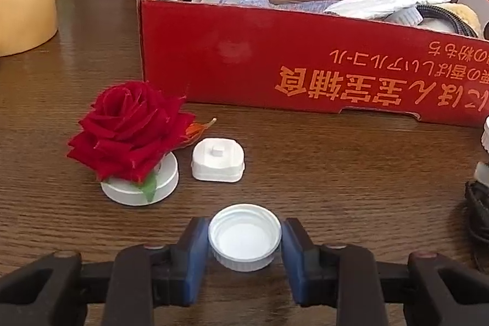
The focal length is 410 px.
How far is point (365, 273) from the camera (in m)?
0.087
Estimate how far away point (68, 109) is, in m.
0.258
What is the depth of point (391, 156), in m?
0.242
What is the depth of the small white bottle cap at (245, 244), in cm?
16.6
